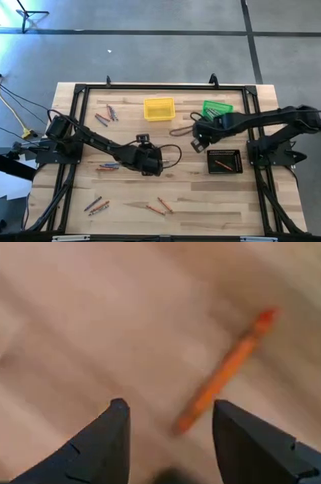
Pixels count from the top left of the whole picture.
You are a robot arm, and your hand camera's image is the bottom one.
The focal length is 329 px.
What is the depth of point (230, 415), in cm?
9.0
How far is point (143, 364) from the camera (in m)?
0.208
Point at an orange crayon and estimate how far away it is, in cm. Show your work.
Pixel: (226, 370)
Edge pixels: (175, 434), (275, 308)
Size in the image = √((275 - 175)² + (434 - 308)²) = 161 px
Real size ≈ 9.9 cm
Distance = focal length × real size / size in the image = 329 × 9.9 / 161 = 20.2 cm
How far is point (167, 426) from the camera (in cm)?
21.0
